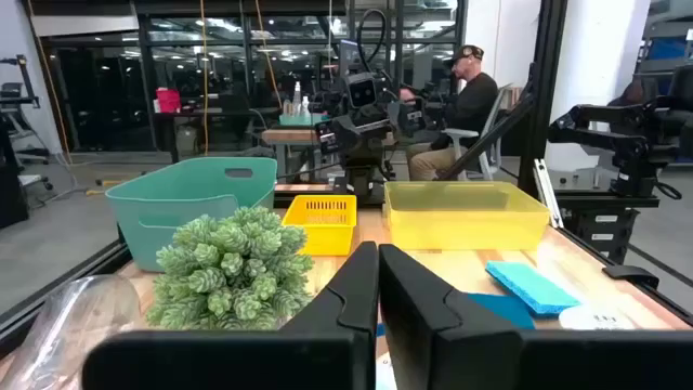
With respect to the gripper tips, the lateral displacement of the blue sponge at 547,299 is 9in to the right.
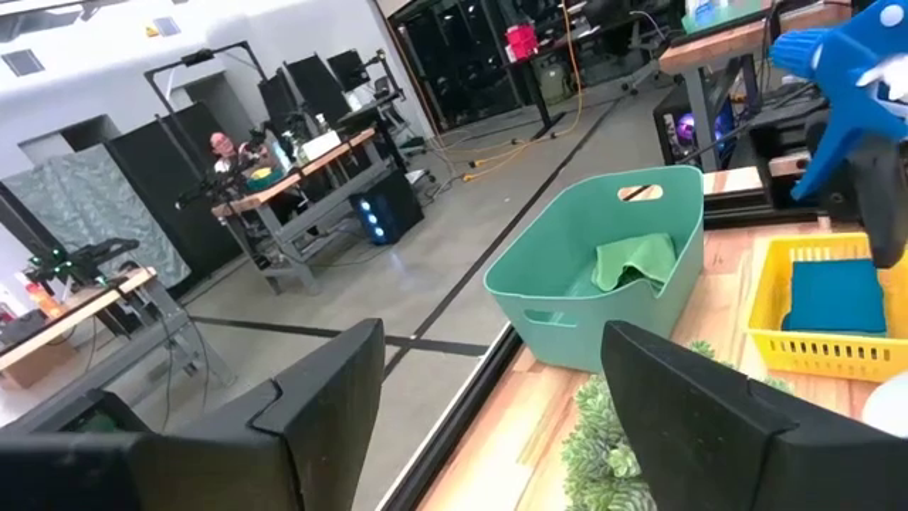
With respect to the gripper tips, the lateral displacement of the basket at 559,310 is 3in to the right.
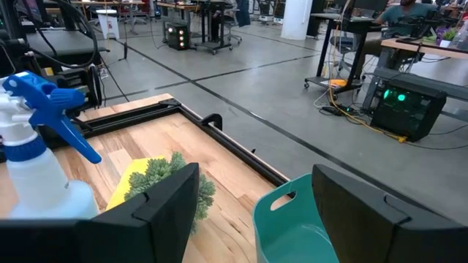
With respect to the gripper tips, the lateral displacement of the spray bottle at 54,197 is 8in to the left.
